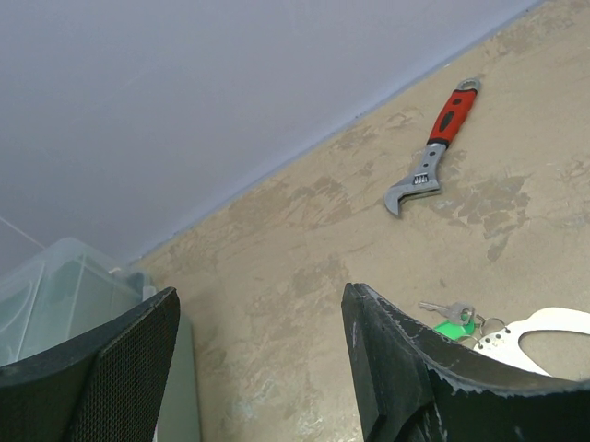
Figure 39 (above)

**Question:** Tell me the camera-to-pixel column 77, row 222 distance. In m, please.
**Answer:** 0.661 meters from the camera.

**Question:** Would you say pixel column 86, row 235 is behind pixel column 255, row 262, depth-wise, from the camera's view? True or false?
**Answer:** true

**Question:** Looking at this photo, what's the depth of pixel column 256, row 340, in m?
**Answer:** Its depth is about 0.482 meters.

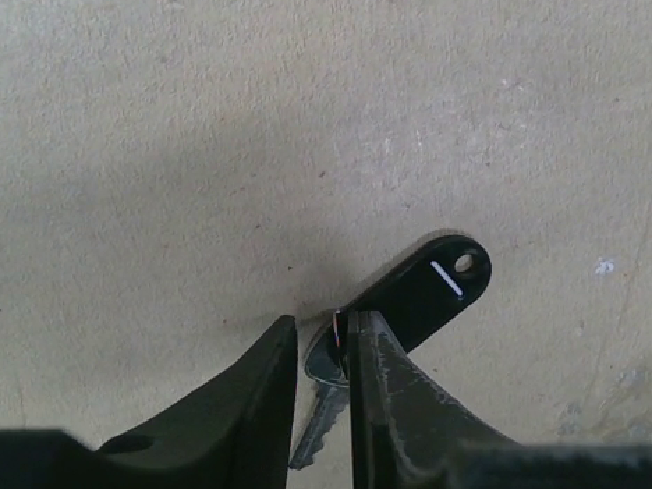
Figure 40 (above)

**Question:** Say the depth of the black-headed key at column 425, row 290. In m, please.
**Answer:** Around 0.151 meters.

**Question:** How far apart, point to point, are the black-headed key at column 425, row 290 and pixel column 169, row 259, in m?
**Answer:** Just about 0.063 meters.

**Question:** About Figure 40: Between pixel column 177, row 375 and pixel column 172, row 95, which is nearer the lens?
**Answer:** Pixel column 172, row 95 is closer to the camera.

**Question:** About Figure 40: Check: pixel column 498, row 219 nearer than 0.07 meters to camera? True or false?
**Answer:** false

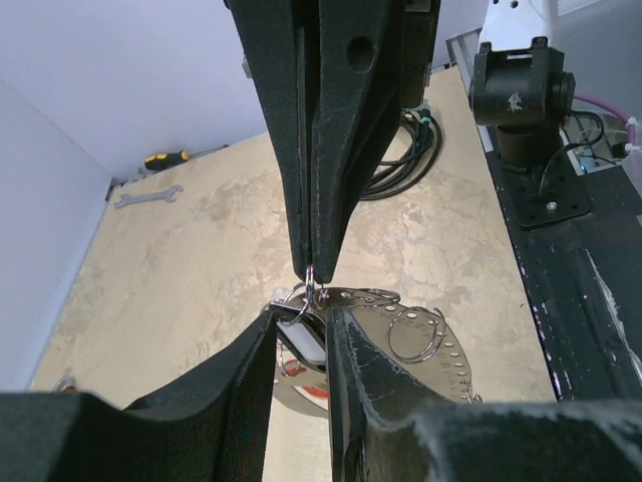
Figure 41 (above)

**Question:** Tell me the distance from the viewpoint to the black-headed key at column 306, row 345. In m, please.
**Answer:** Roughly 0.169 meters from the viewpoint.

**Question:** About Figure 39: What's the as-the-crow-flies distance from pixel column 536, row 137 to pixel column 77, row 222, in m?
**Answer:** Estimated: 0.690 meters.

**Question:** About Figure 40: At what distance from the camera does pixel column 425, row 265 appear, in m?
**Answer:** Looks like 0.148 meters.

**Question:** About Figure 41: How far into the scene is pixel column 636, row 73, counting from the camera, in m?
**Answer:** 0.495 meters or so.

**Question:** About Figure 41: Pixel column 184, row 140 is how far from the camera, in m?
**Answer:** The camera is 0.865 meters from pixel column 184, row 140.

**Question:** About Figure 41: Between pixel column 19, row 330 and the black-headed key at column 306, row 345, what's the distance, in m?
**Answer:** About 0.714 meters, straight-line.

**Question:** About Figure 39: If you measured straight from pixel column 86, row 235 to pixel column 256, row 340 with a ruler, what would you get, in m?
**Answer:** 0.394 meters

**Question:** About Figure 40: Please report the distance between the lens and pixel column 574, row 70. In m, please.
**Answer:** 0.134 meters or so.

